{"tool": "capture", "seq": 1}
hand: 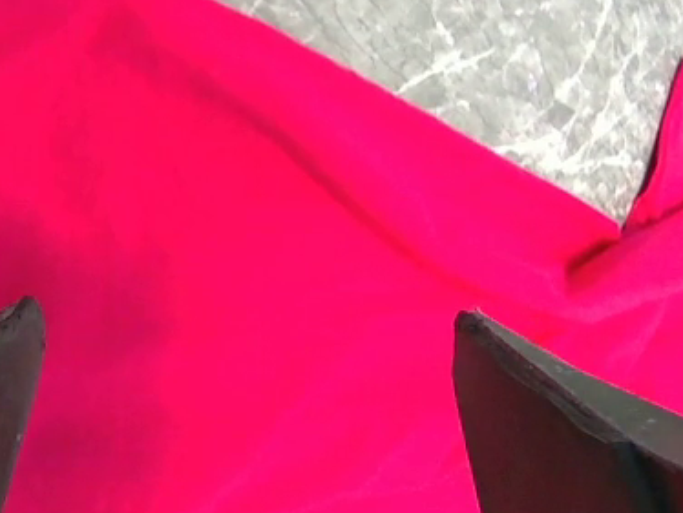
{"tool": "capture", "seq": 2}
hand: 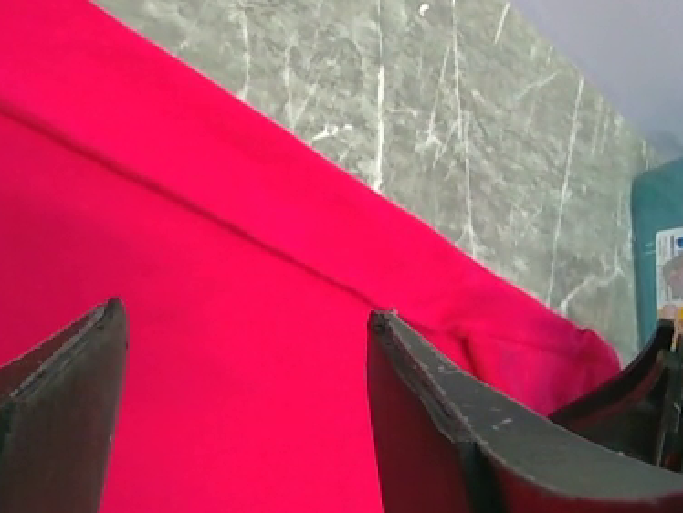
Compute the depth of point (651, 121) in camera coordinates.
0.861 metres.
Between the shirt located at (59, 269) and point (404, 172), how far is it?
0.277 metres.
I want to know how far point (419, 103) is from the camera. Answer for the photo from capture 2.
0.546 metres.
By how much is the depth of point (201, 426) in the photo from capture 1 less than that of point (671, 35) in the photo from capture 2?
0.460 metres.
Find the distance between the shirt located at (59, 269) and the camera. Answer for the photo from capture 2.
0.310 metres.
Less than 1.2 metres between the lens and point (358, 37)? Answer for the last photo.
Yes.
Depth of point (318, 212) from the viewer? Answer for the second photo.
0.436 metres.
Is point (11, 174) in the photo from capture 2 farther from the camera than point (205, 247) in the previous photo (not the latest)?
Yes.
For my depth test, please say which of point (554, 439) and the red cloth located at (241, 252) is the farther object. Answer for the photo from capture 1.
The red cloth located at (241, 252).
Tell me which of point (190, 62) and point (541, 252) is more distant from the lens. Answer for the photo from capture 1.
Point (541, 252).
